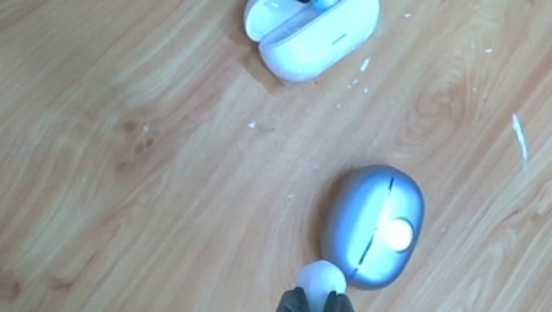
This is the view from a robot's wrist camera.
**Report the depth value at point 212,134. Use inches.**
12.3 inches

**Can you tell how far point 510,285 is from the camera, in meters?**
0.354 meters

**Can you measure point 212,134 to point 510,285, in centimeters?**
19.4 centimeters

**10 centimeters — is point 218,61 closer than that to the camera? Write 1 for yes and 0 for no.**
0

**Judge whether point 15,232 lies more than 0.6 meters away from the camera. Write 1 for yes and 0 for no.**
0

